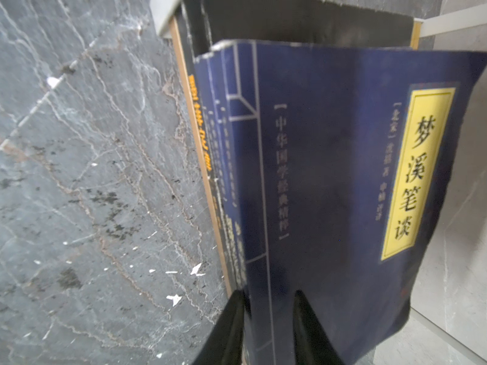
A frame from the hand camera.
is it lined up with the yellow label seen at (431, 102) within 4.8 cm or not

No

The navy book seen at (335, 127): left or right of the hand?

Right

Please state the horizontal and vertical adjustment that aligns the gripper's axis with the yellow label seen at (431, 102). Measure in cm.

Right by 8.0 cm, then up by 7.6 cm

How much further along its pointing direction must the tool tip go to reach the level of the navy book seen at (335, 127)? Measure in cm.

About 1.7 cm

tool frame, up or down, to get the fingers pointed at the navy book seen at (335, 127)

Up

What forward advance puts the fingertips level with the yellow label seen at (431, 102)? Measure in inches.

About 1.6 in

